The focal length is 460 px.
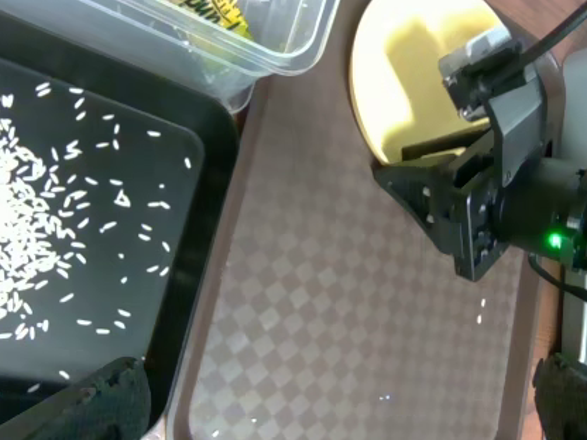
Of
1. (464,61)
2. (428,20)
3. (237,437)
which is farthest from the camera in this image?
(428,20)

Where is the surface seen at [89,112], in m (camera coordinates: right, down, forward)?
(-0.114, -0.061, 0.270)

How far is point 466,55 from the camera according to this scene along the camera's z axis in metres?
0.226

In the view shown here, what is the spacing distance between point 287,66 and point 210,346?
174 millimetres

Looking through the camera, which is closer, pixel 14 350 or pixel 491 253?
pixel 14 350

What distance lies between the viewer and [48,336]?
10.15 inches

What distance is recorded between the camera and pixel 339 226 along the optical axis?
0.331m

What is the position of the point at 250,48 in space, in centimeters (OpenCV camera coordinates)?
(-1.9, -7.8, 21.0)

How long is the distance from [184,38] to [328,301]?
19.3cm

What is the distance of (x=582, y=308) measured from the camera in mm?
400

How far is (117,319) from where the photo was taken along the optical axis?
0.890 ft

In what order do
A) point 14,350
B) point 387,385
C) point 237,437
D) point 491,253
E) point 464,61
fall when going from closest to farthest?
point 464,61
point 14,350
point 491,253
point 237,437
point 387,385

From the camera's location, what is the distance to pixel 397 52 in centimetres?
35.5

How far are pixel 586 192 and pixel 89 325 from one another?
10.83 inches

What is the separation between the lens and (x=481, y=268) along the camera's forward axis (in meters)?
0.273

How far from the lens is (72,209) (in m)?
0.265

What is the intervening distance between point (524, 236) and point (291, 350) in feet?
0.545

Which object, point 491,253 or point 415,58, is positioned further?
point 415,58

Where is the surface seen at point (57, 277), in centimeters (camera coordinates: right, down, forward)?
(-12.7, 3.1, 26.1)

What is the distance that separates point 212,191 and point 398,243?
0.493ft

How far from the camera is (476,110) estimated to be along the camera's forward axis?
0.779 feet

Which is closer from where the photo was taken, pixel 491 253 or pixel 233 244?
pixel 491 253

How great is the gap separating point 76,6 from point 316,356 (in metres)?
0.245
